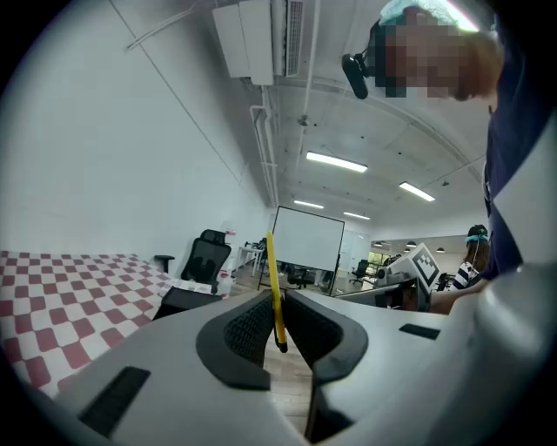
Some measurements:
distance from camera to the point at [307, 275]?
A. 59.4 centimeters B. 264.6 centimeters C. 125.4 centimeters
B
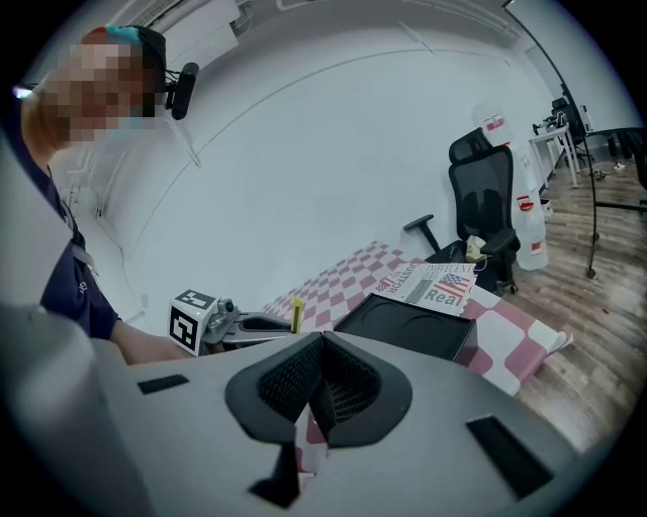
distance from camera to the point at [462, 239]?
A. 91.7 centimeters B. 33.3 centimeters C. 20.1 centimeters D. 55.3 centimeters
A
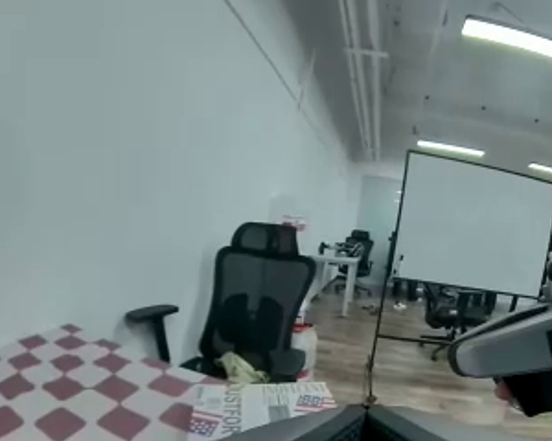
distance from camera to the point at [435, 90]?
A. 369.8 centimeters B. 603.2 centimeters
A
